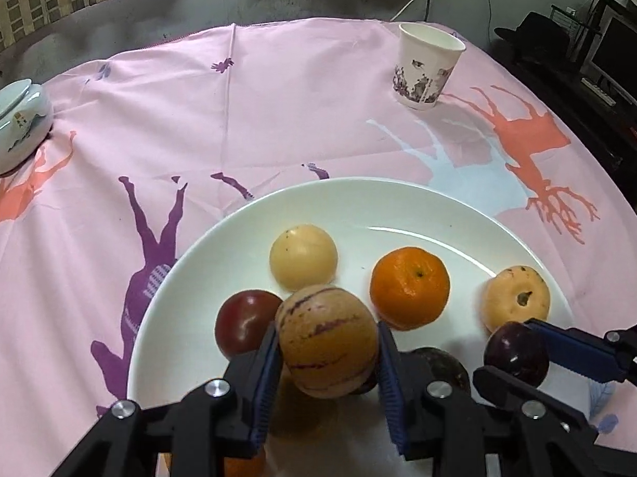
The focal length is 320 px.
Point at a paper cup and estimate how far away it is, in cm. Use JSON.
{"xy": [429, 52], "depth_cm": 25.4}
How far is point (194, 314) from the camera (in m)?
0.158
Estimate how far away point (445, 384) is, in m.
0.078
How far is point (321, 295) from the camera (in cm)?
10.6
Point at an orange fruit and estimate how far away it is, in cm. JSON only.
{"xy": [409, 281], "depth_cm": 15.9}
